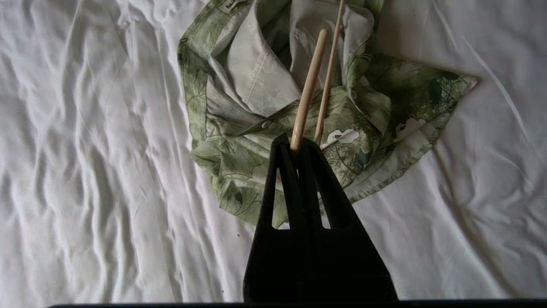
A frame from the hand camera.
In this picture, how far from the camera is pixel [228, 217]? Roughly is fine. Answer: 16in
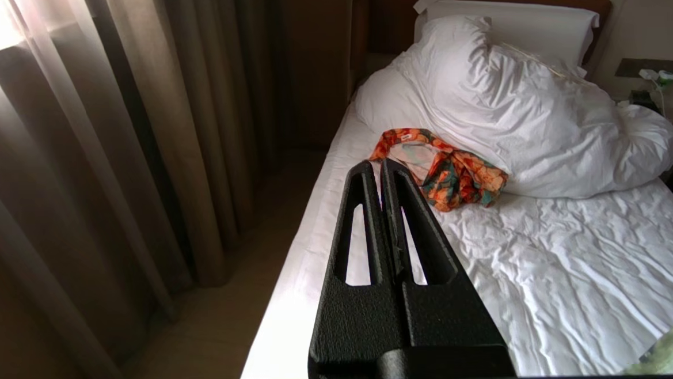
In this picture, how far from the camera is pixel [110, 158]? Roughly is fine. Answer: 36in
